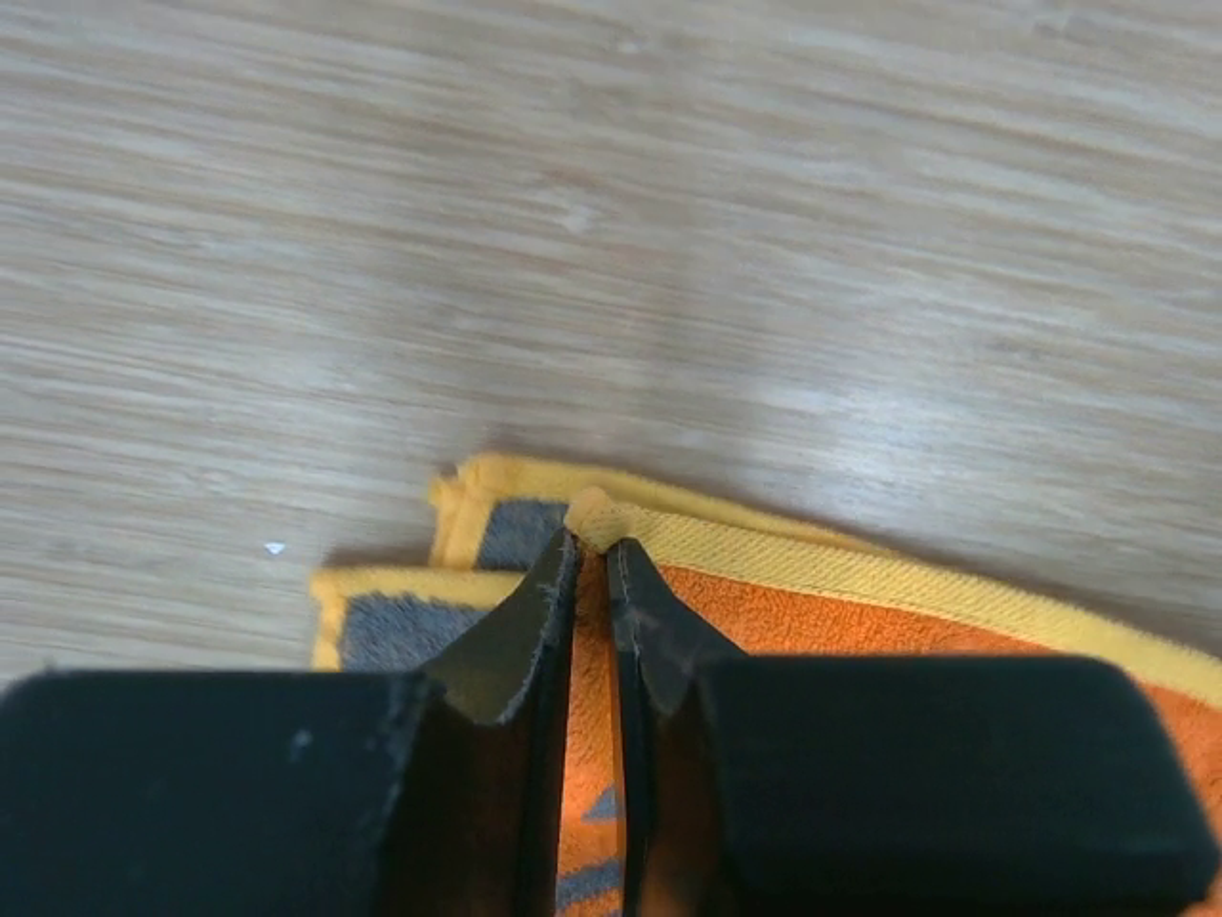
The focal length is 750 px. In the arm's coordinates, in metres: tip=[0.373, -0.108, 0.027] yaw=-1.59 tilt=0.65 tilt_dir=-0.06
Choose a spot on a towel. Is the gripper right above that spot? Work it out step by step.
Towel: pixel (783, 583)
Going straight down, the gripper lands at: (594, 529)
Error right in the picture: about 0.040 m
Error up in the picture: about -0.011 m
Picture right, in the arm's axes = (cos(yaw), sin(yaw)) = (cos(-1.59), sin(-1.59)) = (-0.019, -1.000)
Picture up, in the arm's axes = (-sin(yaw), cos(yaw)) = (1.000, -0.019)
Move = error right * picture right + error up * picture up = 0.040 * (-0.019, -1.000) + (-0.011) * (1.000, -0.019) = (-0.012, -0.040) m
Goal = tip + move = (0.373, -0.108) + (-0.012, -0.040) = (0.361, -0.148) m
Distance to move = sqrt((-0.012)^2 + (-0.040)^2) = 0.042 m
Lined up (within 0.02 m)? 0.042 >= 0.02, so no
